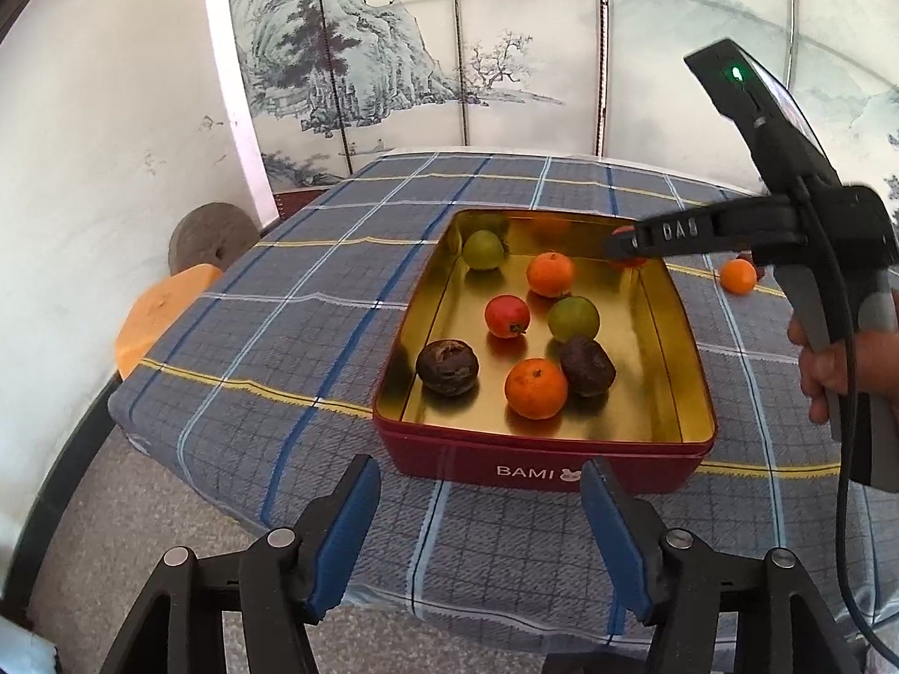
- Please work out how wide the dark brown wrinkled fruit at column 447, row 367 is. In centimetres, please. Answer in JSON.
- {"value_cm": 3.9}
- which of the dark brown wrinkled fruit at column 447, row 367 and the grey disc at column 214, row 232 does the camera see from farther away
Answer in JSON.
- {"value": "grey disc"}
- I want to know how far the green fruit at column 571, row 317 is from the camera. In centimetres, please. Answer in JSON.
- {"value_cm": 25.2}
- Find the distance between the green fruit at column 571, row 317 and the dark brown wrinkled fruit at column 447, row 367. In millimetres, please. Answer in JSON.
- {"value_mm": 90}
